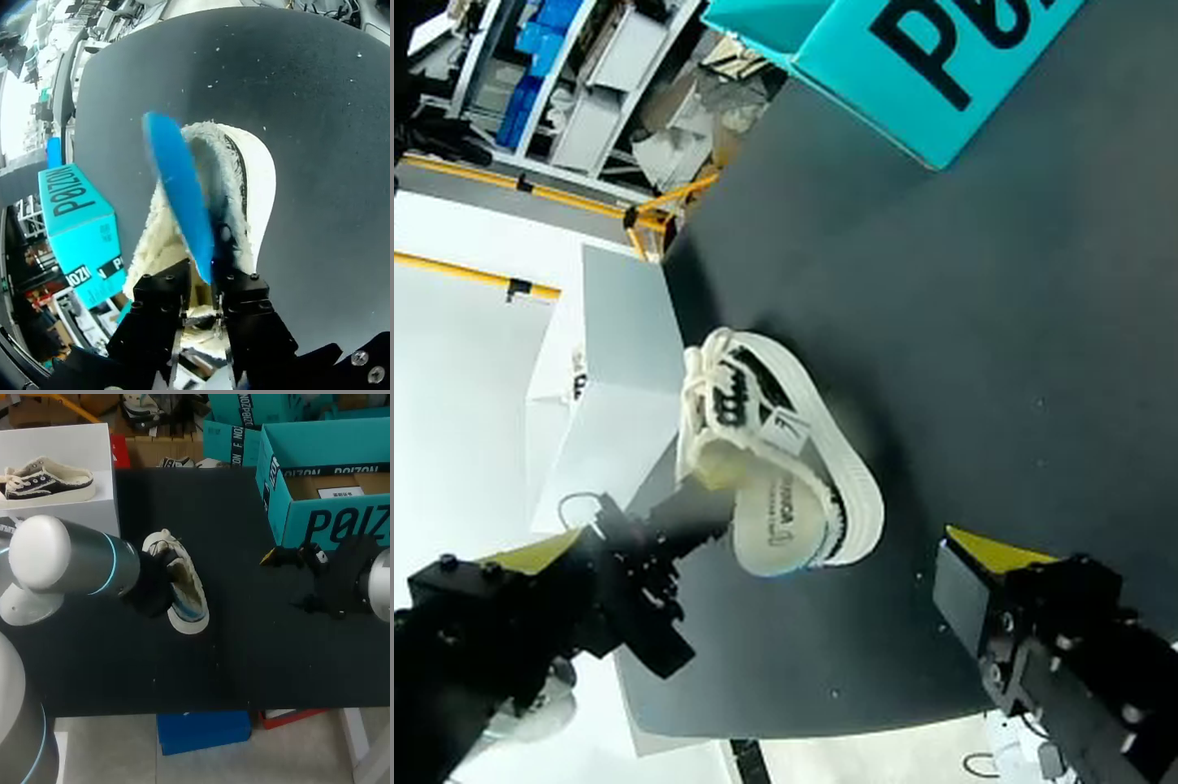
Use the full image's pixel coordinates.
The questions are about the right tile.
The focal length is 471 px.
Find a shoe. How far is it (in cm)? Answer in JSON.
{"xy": [776, 458], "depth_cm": 32.4}
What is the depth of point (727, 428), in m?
0.336
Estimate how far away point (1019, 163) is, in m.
0.267
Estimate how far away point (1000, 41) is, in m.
0.236
